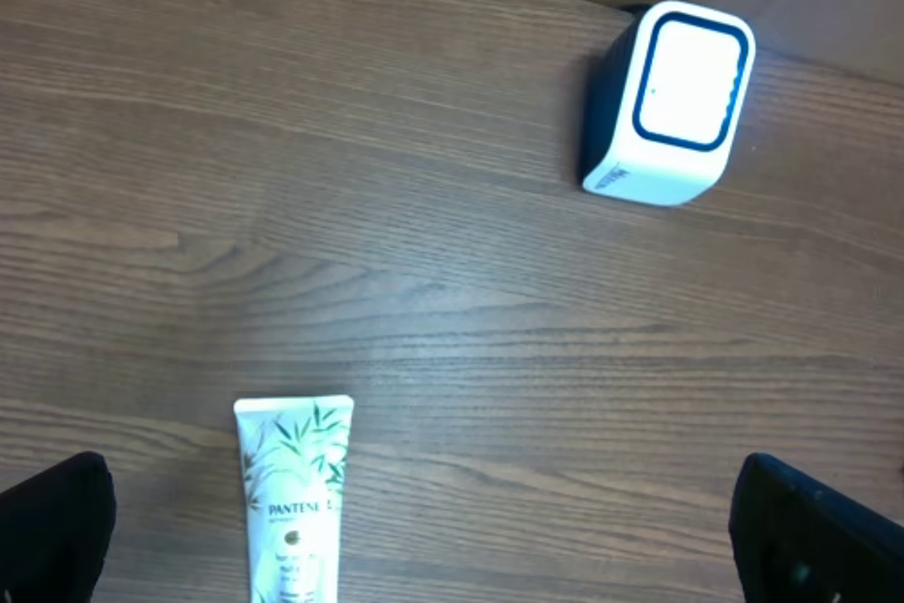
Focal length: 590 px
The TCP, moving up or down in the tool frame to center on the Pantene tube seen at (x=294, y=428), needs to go 18.4cm down.
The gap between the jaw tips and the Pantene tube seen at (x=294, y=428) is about 30.6cm.
